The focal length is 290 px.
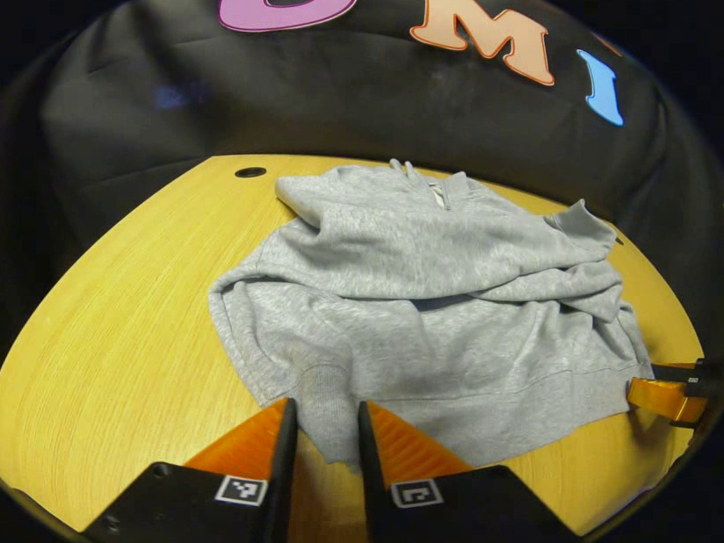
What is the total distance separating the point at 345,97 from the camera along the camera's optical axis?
1.414ft

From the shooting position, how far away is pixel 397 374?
0.499 feet

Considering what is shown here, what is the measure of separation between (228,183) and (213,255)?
8.41 inches

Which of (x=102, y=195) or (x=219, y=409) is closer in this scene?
(x=219, y=409)

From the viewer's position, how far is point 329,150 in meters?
0.514

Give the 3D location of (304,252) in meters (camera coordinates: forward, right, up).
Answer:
(0.208, -0.043, 0.017)

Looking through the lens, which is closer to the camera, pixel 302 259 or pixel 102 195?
pixel 302 259

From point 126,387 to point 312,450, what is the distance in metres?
0.129

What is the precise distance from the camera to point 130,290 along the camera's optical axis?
18.5 cm

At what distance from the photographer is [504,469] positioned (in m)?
0.062

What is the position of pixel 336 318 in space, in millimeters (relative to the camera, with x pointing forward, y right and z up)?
(176, -16, -34)

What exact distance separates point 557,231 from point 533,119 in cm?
36.0

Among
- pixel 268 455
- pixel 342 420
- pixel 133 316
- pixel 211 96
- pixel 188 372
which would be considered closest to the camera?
pixel 268 455

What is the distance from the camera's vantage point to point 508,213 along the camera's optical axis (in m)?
0.341

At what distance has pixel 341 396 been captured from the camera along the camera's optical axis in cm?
12.9

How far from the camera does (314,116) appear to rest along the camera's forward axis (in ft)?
1.503

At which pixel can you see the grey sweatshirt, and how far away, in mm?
(420, 325), 178 mm

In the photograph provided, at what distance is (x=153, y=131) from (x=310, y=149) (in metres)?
0.349
